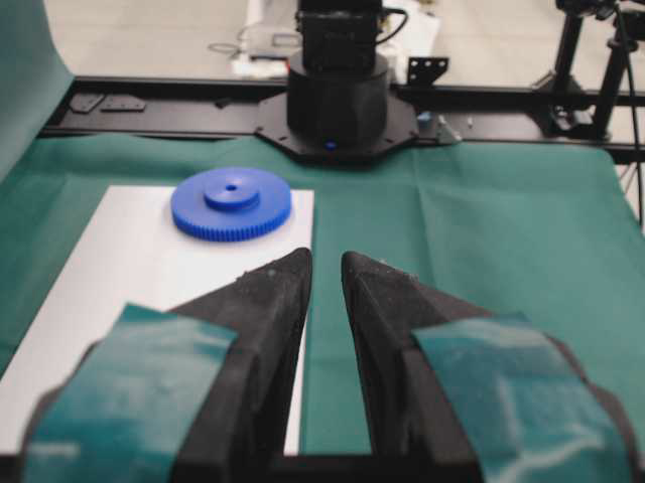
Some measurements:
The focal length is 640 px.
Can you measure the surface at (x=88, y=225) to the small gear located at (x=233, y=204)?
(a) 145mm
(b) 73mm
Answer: a
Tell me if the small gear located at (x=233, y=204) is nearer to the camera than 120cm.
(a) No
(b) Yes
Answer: b
